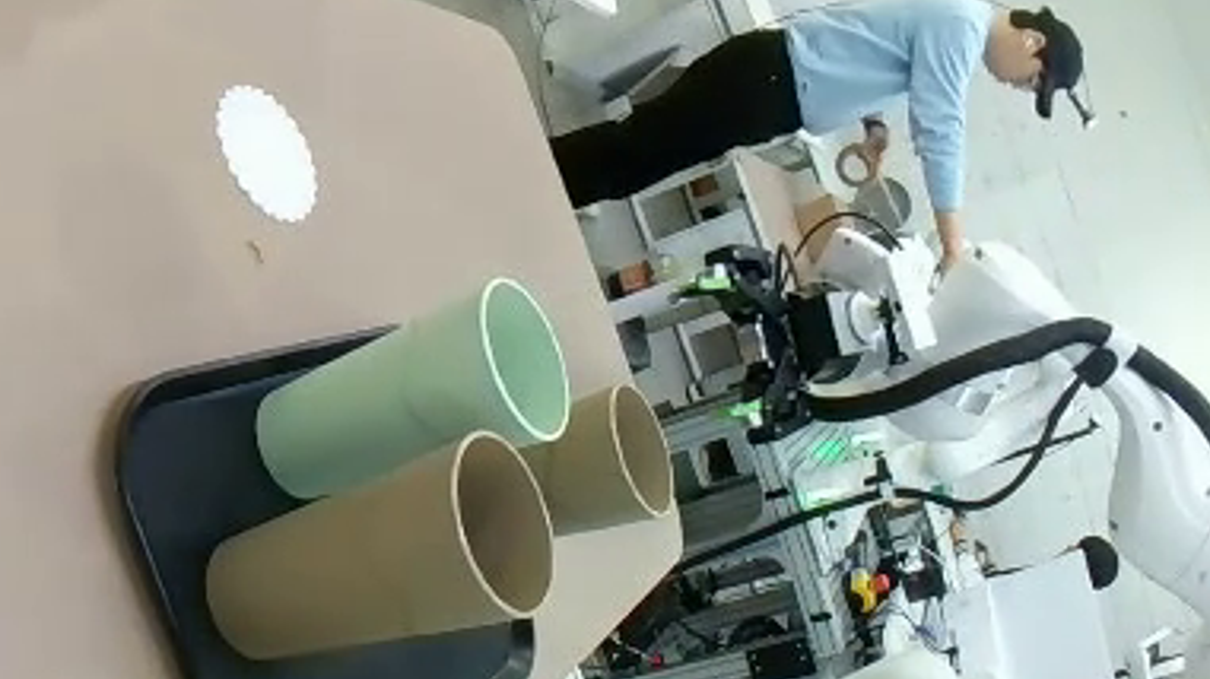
(1) In top-left-origin pixel coordinates, is the y of the tan cup at pixel <436, 547> minus the y of the mint cup at pixel <477, 369> positive or negative?
[A] negative
[B] positive
Solution: [B] positive
(2) If fog creeps into the image from the top edge, which of the mint cup at pixel <477, 369> or the tan cup at pixel <436, 547> is swallowed first?
[A] the tan cup
[B] the mint cup
Solution: [B] the mint cup
